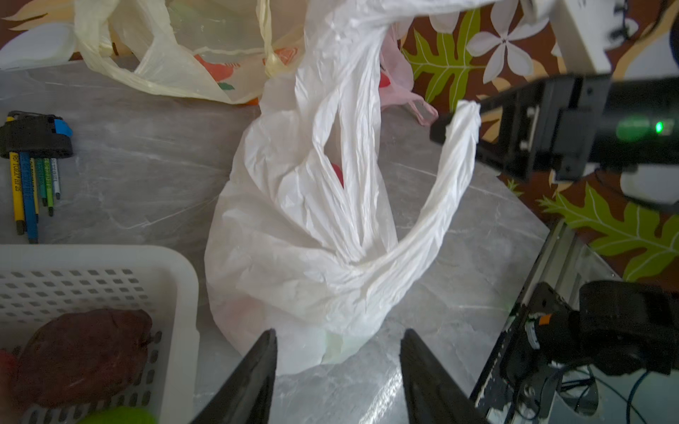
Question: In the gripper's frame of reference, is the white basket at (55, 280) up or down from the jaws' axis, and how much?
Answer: 1.4 inches down

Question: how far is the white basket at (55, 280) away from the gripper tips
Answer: roughly 8.8 inches

